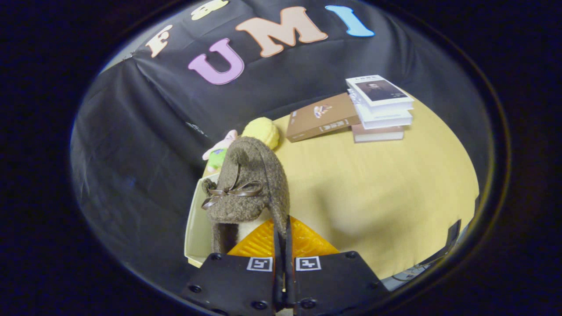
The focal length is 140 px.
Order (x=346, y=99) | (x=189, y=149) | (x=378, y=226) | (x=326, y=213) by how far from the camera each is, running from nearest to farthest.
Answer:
(x=378, y=226) < (x=326, y=213) < (x=346, y=99) < (x=189, y=149)

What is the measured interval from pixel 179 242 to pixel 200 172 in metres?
0.55

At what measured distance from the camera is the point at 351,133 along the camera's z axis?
44.5 cm

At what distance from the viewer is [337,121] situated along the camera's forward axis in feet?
1.39

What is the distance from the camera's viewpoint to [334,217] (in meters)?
0.33

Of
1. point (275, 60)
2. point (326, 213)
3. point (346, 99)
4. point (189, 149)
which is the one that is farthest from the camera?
point (189, 149)

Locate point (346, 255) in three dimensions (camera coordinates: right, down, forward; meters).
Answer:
(0.038, 0.066, 0.066)

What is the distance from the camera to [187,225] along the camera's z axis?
289 mm

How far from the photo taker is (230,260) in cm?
6.3

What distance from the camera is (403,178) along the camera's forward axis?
0.29m

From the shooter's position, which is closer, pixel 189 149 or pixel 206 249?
pixel 206 249

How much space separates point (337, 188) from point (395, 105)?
346mm

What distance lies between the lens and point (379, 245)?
23.2 cm

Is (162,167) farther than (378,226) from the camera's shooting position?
Yes

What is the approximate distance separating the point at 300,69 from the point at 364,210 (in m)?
0.76

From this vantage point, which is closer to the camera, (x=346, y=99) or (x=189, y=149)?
(x=346, y=99)

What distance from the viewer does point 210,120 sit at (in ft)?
2.89

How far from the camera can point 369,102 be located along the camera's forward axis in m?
0.35

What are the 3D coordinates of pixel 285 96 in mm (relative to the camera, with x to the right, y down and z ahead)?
(4, -443, 751)

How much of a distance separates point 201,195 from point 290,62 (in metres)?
0.78

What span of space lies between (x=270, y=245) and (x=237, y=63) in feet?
2.85

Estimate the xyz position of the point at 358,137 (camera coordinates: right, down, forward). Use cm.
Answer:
(22.7, -9.2, 39.9)

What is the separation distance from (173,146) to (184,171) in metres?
0.20
